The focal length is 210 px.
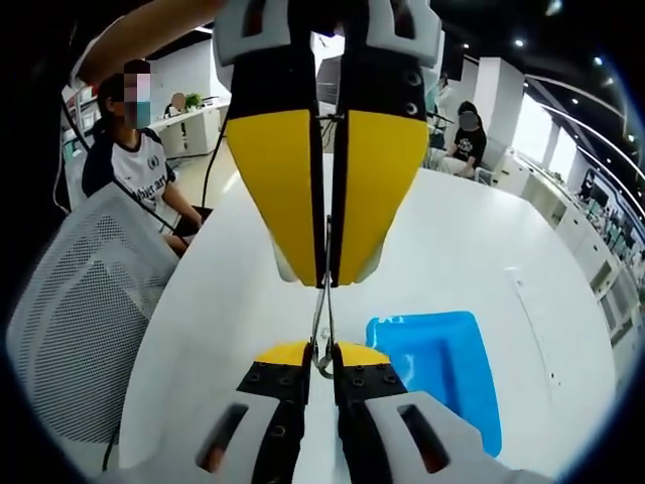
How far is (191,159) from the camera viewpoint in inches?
103.54

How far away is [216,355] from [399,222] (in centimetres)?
35.6

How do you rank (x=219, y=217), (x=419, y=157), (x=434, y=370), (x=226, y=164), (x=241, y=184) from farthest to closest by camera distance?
1. (x=226, y=164)
2. (x=241, y=184)
3. (x=219, y=217)
4. (x=434, y=370)
5. (x=419, y=157)

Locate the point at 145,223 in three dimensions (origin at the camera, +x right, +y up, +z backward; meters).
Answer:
(-0.247, 0.032, -0.216)

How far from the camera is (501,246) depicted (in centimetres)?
35.6

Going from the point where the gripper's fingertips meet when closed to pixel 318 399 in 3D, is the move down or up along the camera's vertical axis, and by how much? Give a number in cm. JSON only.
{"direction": "down", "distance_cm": 8.1}

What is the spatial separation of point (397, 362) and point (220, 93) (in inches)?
201.50

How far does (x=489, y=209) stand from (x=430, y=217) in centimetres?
27.3

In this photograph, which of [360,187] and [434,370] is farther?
[434,370]

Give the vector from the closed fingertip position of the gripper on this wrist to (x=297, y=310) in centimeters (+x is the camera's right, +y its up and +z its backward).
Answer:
(-3.5, -1.1, -10.9)

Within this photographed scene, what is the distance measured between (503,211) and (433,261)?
451 mm

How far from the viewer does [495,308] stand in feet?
0.80

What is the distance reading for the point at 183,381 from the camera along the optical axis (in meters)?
0.15

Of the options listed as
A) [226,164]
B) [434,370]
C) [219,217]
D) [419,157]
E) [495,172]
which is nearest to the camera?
[419,157]

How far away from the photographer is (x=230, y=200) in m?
0.40

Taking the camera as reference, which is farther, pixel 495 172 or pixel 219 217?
pixel 495 172

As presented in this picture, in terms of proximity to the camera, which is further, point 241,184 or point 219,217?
point 241,184

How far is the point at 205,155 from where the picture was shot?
273.4 cm

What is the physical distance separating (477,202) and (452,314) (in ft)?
1.62

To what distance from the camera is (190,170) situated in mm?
2307

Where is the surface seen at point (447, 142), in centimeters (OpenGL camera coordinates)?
(137.5, 116.0, -189.7)

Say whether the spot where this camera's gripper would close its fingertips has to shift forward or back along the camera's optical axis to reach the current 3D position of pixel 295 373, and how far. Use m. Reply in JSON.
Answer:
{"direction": "back", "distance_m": 0.053}

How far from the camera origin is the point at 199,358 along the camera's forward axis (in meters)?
0.17

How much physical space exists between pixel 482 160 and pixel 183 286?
2.37m

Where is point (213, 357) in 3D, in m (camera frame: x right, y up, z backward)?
(-0.116, -0.116, -0.178)

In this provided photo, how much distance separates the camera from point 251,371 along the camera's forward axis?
7.1 cm

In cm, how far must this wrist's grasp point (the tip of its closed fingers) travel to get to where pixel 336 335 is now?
9.5
